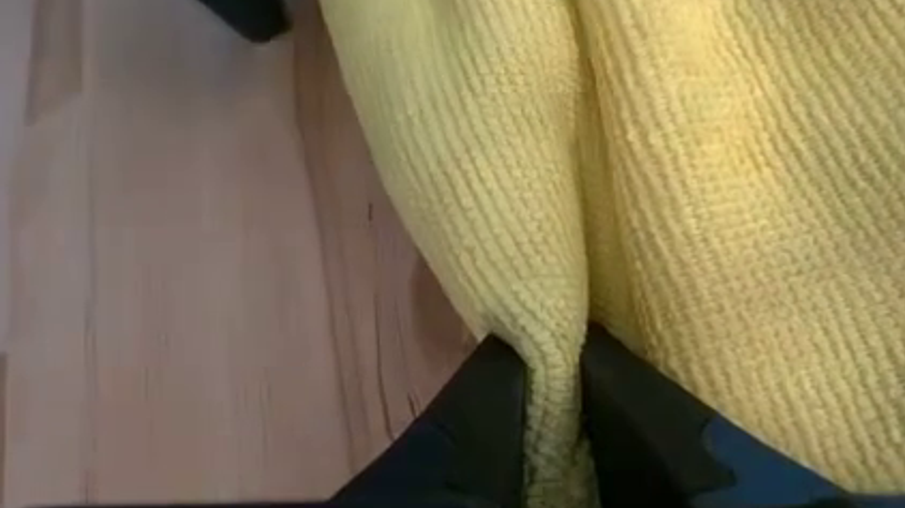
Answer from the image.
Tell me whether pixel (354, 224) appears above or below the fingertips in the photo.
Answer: above
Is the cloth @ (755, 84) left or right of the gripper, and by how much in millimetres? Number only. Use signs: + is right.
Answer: 29
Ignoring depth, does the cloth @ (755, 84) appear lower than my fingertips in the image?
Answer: no
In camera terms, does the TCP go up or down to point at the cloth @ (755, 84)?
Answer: up
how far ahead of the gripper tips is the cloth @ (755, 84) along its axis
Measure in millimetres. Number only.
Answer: 7
